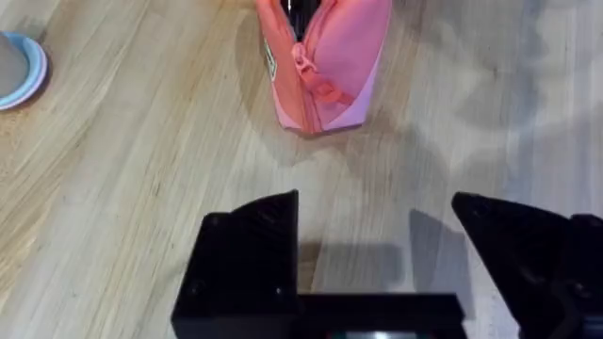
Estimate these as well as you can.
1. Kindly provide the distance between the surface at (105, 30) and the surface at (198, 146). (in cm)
Approximately 16 centimetres.
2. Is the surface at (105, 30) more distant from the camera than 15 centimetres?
Yes.
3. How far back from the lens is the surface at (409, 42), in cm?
Approximately 33 centimetres.
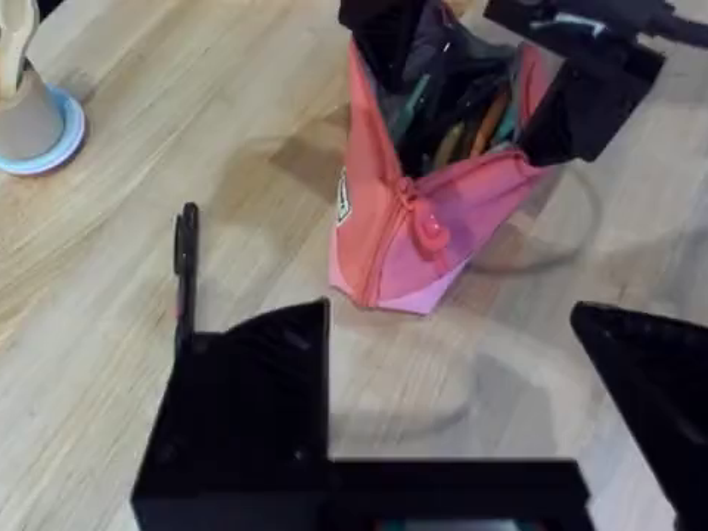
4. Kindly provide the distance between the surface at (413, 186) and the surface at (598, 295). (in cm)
Approximately 17 centimetres.
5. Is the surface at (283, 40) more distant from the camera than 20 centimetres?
Yes.
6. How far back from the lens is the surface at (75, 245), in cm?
Approximately 39 centimetres.
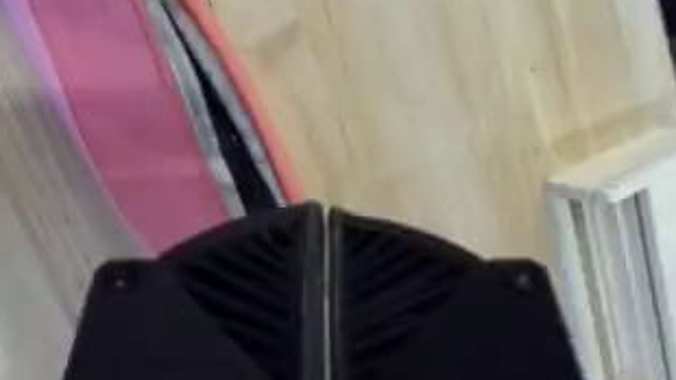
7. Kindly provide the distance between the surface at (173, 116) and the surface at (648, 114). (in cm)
Approximately 38 centimetres.
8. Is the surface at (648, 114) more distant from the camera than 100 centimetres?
No.
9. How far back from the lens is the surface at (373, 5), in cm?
Approximately 47 centimetres.
